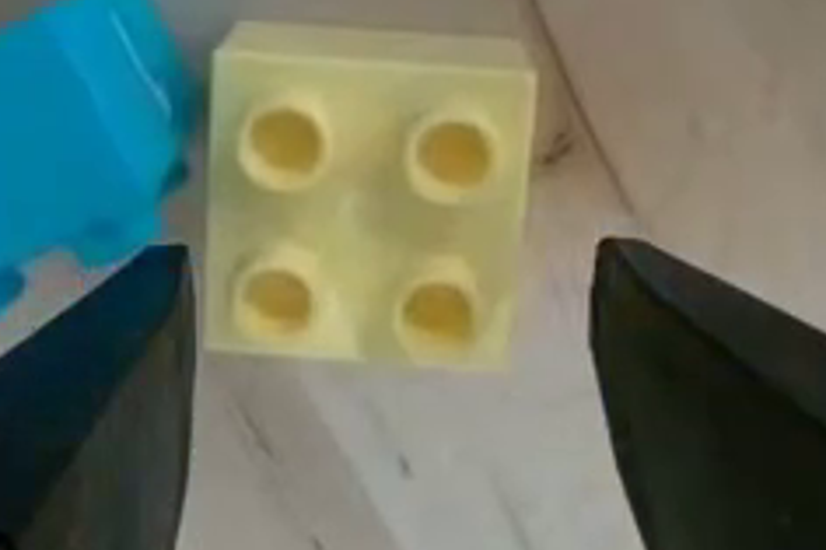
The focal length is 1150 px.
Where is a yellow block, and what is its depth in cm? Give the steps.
Position in the image: (372, 120)
Edges: (207, 184), (521, 206)
Span in pixels = √((521 - 207)² + (206 - 184)²) = 315 px
True span ≈ 3.1 cm
Distance from the camera = focal length × true span / span in pixels = 1150 × 3.1 / 315 = 11.3 cm
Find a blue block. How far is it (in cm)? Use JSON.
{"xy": [8, 159], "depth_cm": 10.3}
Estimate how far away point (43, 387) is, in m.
0.075
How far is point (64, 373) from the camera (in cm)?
7.7
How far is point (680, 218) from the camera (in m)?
0.131
